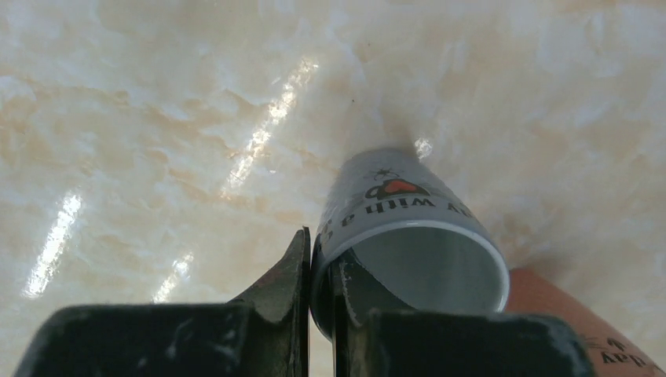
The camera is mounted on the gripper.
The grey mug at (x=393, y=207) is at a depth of 11.3 cm.
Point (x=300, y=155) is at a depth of 19.0 cm.
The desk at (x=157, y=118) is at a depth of 18.4 cm.
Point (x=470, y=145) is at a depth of 18.5 cm.
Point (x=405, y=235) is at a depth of 17.1 cm.
